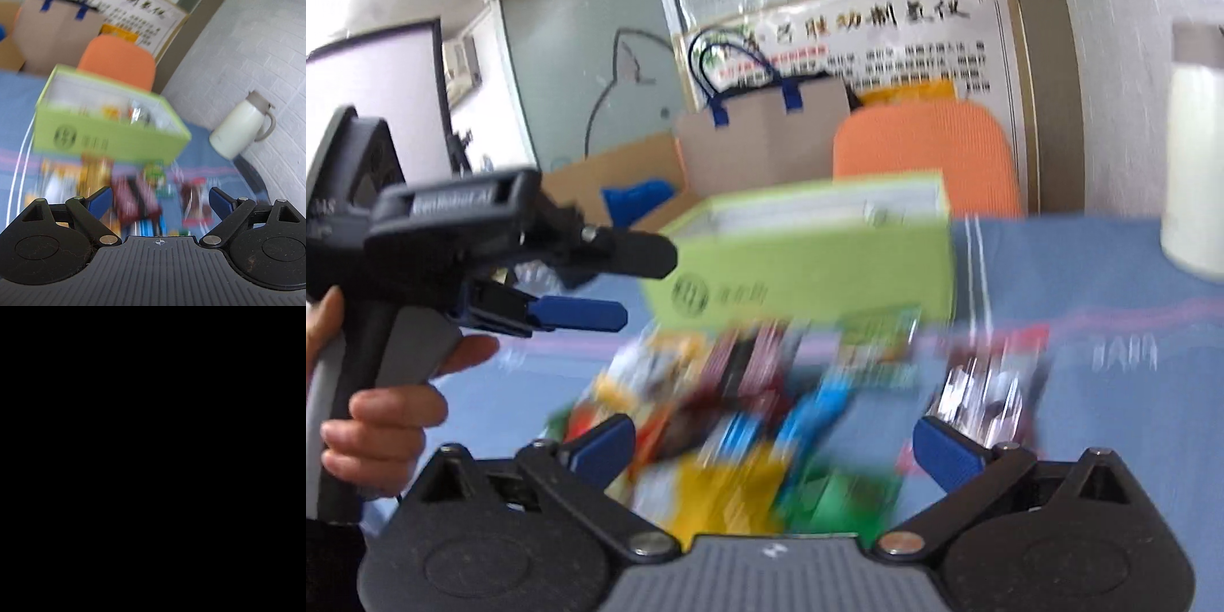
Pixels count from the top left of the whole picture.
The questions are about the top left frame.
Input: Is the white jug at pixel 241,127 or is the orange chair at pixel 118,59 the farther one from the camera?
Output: The orange chair.
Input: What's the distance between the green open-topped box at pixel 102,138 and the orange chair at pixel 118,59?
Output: Roughly 55.1 cm.
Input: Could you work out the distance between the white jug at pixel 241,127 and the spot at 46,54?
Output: Roughly 86.5 cm.
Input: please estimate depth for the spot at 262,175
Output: Roughly 57.1 cm.
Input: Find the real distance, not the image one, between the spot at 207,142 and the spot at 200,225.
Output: Roughly 38.5 cm.
